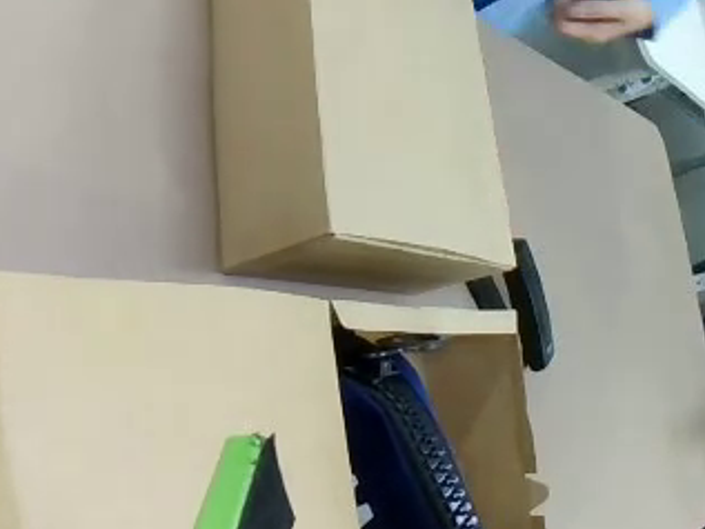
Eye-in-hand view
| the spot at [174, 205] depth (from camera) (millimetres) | 436 |
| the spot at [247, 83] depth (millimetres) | 448 |
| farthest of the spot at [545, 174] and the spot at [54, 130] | spot at [545, 174] |
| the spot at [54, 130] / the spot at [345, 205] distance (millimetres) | 155 |
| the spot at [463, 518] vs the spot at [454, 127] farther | spot at [454, 127] |
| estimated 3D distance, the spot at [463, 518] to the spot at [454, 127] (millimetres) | 243 |
